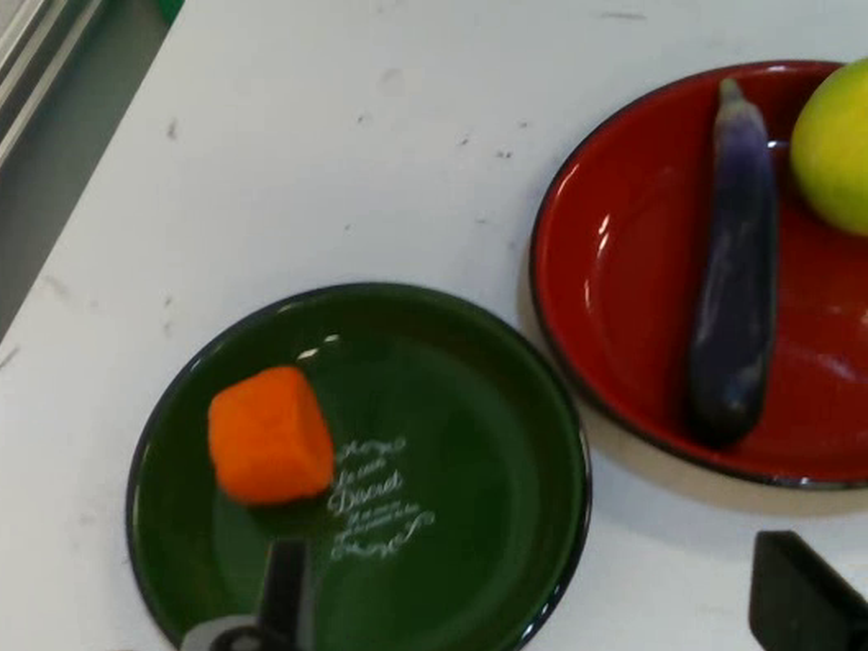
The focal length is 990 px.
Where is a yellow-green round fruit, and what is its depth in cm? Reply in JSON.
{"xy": [836, 115], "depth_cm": 47.0}
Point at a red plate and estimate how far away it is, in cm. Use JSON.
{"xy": [622, 213], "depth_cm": 54.1}
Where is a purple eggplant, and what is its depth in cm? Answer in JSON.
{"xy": [734, 279], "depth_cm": 47.0}
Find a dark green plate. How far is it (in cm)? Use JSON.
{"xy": [475, 476], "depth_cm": 48.8}
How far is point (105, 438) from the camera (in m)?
0.545
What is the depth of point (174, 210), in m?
0.616
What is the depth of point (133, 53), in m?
0.888
